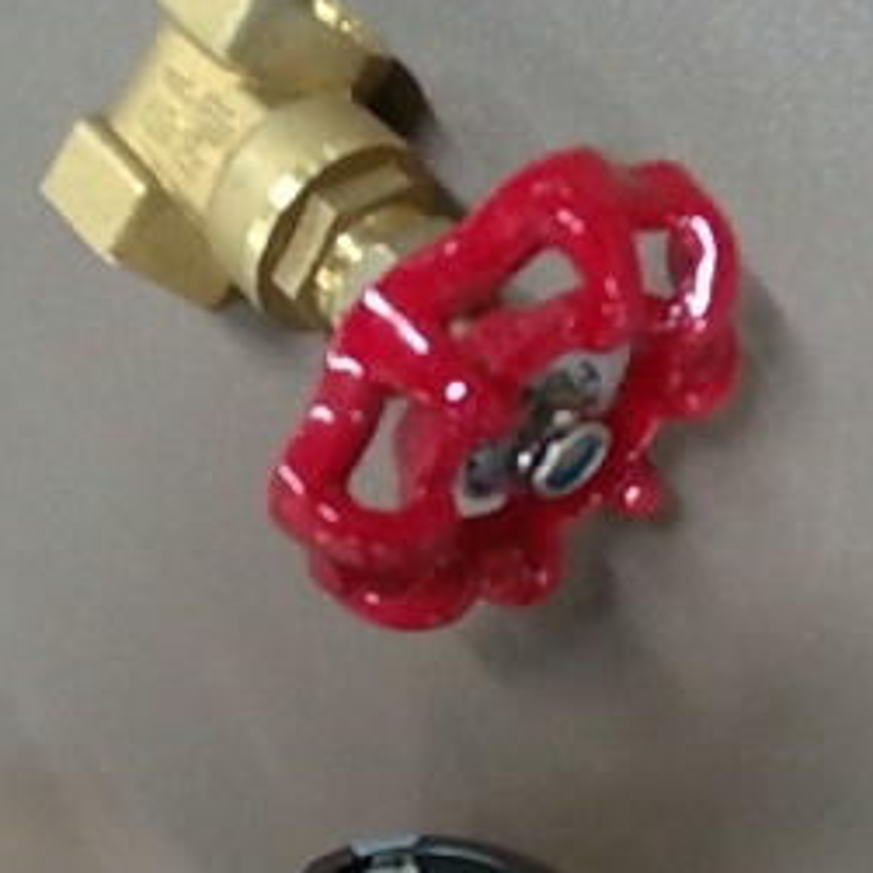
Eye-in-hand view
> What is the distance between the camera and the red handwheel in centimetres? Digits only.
12.4
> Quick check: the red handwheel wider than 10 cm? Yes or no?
No.
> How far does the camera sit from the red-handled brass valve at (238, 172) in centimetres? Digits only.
13.6
